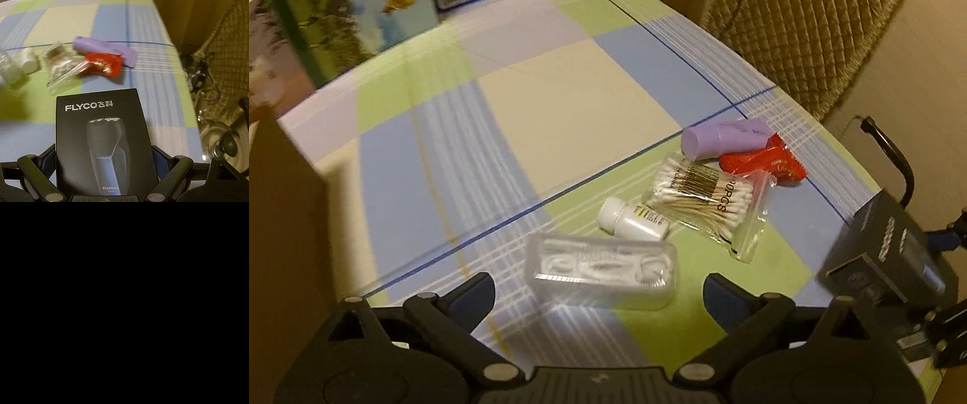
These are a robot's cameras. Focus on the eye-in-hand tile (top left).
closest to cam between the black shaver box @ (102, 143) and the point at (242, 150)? the black shaver box @ (102, 143)
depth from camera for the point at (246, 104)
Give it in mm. 282mm
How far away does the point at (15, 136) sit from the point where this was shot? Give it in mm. 202mm
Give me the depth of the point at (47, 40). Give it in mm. 318mm
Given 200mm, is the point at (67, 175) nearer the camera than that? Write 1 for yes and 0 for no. 1
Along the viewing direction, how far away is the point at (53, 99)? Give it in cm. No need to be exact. 24cm
